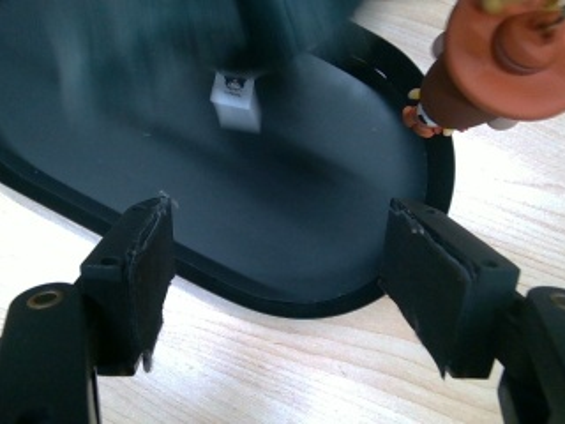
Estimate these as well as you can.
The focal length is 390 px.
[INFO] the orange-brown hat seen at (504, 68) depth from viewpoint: 12.8 centimetres
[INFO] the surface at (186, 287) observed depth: 21.9 centimetres
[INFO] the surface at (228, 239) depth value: 22.0 centimetres
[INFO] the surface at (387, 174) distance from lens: 22.5 centimetres
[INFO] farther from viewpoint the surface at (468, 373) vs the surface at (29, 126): the surface at (29, 126)
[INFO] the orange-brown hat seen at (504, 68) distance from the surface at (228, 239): 15.0 centimetres
